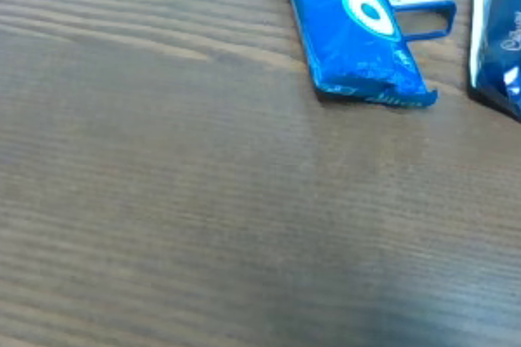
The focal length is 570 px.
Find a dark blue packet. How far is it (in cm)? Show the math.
Position in the image: (358, 54)
Edges: (305, 48), (388, 5)
Size in the image = √((388 - 305)² + (48 - 5)²) = 93 px
Real size ≈ 4.5 cm
Depth = focal length × real size / size in the image = 570 × 4.5 / 93 = 27.6 cm
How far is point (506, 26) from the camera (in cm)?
27.8
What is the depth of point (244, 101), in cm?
27.8
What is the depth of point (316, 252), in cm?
23.2
